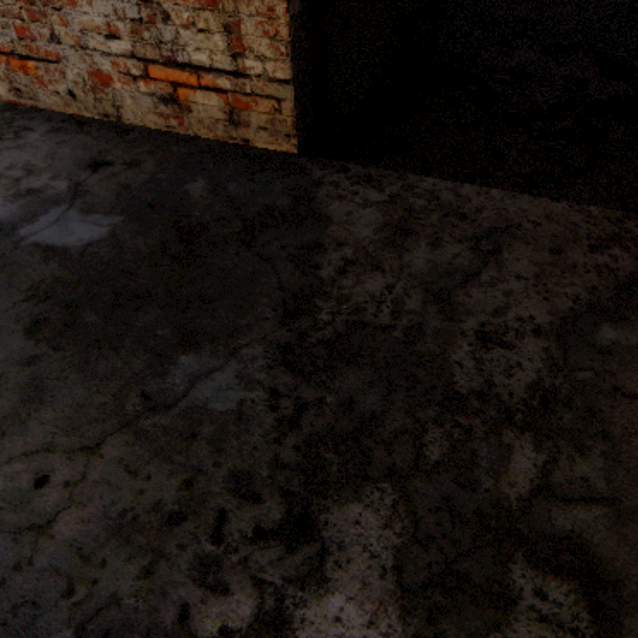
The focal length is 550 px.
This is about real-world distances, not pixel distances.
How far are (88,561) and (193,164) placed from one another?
7.05ft

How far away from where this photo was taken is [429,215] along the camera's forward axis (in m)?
2.65

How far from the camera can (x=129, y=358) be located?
2056mm

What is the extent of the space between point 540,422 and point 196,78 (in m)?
2.54

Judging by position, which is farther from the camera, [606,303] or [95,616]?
[606,303]

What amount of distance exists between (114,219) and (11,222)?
0.45 metres

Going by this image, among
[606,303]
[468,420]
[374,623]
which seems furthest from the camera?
[606,303]

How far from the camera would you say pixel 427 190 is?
9.29 ft

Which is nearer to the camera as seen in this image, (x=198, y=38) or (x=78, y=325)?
(x=78, y=325)

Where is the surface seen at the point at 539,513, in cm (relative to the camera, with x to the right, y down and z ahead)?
(64, 56, 153)

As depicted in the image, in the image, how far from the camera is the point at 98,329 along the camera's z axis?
7.13 ft

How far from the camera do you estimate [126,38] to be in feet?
10.1

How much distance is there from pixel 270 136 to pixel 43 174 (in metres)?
1.19

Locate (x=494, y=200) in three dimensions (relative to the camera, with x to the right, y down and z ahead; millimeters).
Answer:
(916, -613, 2740)

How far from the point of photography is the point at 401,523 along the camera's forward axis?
5.05 feet

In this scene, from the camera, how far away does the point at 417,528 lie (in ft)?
5.00

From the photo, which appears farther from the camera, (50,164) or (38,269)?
(50,164)

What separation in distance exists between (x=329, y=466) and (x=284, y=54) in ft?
6.92

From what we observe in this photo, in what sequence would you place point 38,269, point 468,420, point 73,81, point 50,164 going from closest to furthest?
point 468,420
point 38,269
point 50,164
point 73,81

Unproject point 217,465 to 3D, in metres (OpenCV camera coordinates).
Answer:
(-0.29, 0.44, 1.72)

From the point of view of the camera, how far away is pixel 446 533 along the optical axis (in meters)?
1.51

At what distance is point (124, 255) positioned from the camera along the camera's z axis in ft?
8.22

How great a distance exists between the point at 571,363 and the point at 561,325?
0.66 ft
